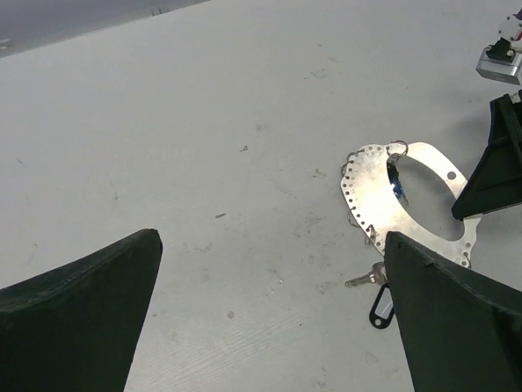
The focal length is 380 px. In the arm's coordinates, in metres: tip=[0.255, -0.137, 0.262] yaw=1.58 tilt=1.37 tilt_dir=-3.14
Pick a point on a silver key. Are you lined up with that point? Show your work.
Silver key: at (375, 277)
Spot straight below the gripper: (273, 332)
Gap right in the image ~ 0.105 m
Gap up in the image ~ 0.055 m
Image right, in the arm's axes = (cos(yaw), sin(yaw)) = (cos(1.58), sin(1.58)) = (-0.009, 1.000)
Image up, in the arm's axes = (-sin(yaw), cos(yaw)) = (-1.000, -0.009)
Move = gap right * image right + gap up * image up = 0.105 * (-0.009, 1.000) + 0.055 * (-1.000, -0.009) = (-0.056, 0.105) m
Target = tip + move = (0.255, -0.137) + (-0.056, 0.105) = (0.199, -0.032) m
Length of the move = sqrt((-0.056)**2 + 0.105**2) = 0.119 m
Lined up (within 0.02 m)? 0.119 >= 0.02, so no
